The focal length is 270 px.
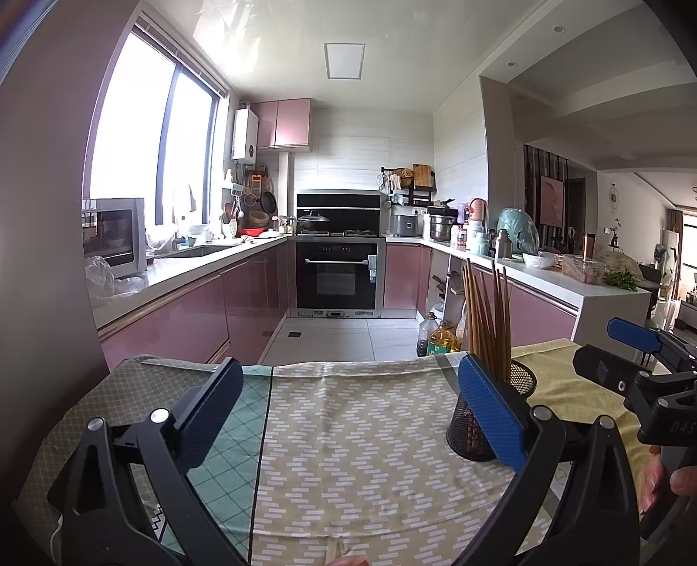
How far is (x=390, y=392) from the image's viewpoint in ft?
1.21

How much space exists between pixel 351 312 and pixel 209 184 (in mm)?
1801

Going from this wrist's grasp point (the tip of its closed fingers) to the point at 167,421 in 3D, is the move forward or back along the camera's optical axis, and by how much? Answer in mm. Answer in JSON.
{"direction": "back", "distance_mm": 72}

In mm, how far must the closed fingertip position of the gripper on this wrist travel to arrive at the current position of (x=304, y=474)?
190

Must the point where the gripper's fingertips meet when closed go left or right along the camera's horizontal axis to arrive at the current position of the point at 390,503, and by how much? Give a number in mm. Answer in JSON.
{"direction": "right", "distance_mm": 38}

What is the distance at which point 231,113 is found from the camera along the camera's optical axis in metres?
1.98

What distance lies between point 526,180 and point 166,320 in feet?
12.99

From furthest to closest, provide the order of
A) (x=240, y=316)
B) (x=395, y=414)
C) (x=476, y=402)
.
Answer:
(x=240, y=316) > (x=395, y=414) > (x=476, y=402)

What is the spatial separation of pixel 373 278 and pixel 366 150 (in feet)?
4.73

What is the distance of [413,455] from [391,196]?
9.234 ft

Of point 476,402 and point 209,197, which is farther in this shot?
point 209,197

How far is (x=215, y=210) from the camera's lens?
2106 mm

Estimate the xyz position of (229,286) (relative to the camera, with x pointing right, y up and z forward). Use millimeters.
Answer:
(-557, -18, 1153)

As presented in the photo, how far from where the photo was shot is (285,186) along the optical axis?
107.52 inches

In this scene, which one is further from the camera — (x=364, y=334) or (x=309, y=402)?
(x=364, y=334)

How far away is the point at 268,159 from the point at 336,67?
1.33m

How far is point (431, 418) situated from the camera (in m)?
0.31

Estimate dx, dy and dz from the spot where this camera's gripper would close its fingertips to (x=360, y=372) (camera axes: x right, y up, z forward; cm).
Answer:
(1.6, -10.5, 26.8)

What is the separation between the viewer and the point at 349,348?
199.2cm

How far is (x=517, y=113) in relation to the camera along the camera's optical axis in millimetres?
2067

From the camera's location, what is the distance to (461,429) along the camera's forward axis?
0.24 meters

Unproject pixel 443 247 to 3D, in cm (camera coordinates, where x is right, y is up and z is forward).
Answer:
(65.9, 25.1, 181.8)

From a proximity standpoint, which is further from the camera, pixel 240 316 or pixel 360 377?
pixel 240 316

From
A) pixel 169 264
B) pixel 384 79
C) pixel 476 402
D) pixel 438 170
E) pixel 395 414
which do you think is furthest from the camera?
pixel 438 170

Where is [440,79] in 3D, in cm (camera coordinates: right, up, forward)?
(78.0, 176.8, 173.7)

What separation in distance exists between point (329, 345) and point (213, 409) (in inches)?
79.84

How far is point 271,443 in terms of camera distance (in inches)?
10.15
